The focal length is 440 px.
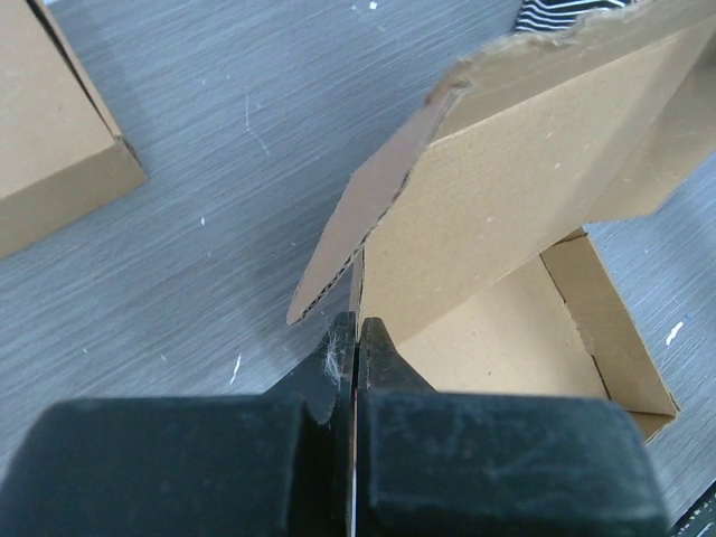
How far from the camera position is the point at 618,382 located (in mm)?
403

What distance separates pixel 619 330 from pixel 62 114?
460mm

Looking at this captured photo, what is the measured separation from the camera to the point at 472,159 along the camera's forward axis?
0.548 feet

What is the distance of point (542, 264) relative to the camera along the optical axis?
0.424 m

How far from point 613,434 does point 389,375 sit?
6.2cm

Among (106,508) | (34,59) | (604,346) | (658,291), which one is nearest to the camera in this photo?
(106,508)

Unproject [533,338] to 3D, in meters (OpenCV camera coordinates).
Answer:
(0.164, 0.064, 0.410)

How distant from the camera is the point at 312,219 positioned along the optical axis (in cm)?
38.0

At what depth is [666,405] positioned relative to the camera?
0.370m

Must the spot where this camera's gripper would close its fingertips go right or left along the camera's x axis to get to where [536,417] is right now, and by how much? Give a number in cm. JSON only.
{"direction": "right", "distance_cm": 1.6}

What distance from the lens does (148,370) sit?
33.6 cm

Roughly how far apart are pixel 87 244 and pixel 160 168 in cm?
8.1

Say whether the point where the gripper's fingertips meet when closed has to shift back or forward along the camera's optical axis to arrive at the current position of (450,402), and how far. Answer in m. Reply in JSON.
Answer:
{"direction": "back", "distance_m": 0.115}

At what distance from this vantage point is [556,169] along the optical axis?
220 millimetres

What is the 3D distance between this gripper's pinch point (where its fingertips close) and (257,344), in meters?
0.227

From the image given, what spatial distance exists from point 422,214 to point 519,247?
0.423 feet

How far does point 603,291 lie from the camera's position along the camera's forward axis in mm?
377

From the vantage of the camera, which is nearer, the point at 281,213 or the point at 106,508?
the point at 106,508

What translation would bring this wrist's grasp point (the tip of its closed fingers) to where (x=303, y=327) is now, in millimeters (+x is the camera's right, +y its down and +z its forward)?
(-44, 31, 219)

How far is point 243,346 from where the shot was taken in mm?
355

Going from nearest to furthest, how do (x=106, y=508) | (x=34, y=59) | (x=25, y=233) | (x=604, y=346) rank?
(x=106, y=508), (x=34, y=59), (x=25, y=233), (x=604, y=346)

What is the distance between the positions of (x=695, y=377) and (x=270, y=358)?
44.7cm

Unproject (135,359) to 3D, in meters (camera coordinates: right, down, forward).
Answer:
(-0.172, 0.069, 0.334)

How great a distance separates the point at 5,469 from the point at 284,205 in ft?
0.917

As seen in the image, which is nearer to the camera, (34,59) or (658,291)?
(34,59)

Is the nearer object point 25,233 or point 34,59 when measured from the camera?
point 34,59

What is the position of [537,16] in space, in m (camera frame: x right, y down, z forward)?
(0.185, -0.263, 0.449)
